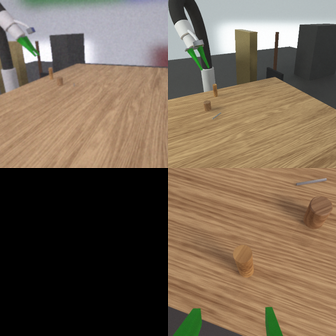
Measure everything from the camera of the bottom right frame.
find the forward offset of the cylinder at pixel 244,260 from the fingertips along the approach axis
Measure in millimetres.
83 millimetres.
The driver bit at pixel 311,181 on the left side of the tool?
No.
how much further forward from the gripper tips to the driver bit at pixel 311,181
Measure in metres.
0.212 metres.
